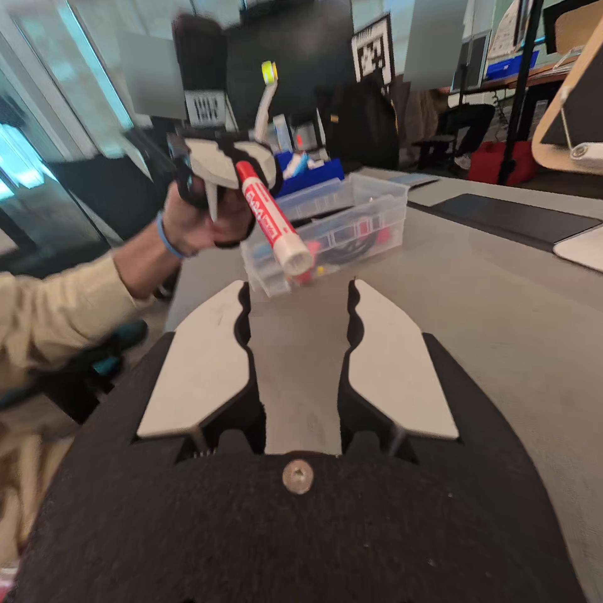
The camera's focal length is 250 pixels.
The camera is separated from the spot at pixel column 247, row 156 by 8.6 in.
Of the dark mat at column 505, row 218 and the spot at pixel column 374, row 342, the shallower in depth is the spot at pixel column 374, row 342.
The distance separating the dark mat at column 505, row 218 and the spot at pixel column 187, row 218 is roughly 20.3 in.
The spot at pixel column 556, row 281 lies at roughly 12.0 in from the camera.
Relative to the camera, the spot at pixel column 529, row 421 sits at a depth of 7.9 in.
In camera coordinates, the spot at pixel column 187, row 218 has a depth of 11.6 in.
The depth of the spot at pixel column 392, row 162 is 61.2 in.
The distance from the spot at pixel column 247, row 156 to the spot at pixel column 279, row 332 is 8.9 in.
